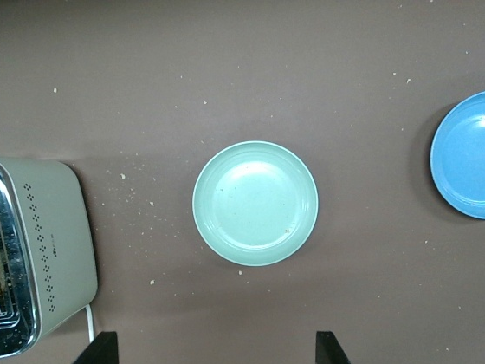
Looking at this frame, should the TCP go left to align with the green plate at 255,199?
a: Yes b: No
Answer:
b
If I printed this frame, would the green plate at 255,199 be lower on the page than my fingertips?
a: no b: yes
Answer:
a
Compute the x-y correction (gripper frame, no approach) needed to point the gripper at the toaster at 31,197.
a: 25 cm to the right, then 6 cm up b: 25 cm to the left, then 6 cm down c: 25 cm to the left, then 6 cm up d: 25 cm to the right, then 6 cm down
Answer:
c
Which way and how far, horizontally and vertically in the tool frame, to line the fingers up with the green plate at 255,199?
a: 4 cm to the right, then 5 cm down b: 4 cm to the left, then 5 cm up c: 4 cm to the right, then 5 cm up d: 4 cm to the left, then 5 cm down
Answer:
c
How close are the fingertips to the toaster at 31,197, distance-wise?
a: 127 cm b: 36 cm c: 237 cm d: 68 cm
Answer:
b
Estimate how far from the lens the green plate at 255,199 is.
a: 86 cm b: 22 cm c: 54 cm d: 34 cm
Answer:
c
